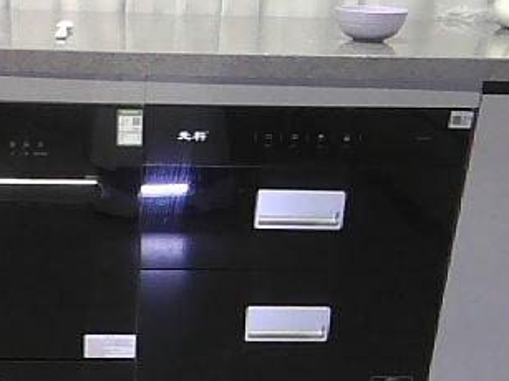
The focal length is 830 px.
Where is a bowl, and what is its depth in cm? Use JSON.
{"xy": [373, 19], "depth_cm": 150.5}
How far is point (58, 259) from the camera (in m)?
1.517
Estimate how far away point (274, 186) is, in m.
1.484
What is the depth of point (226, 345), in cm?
161.0
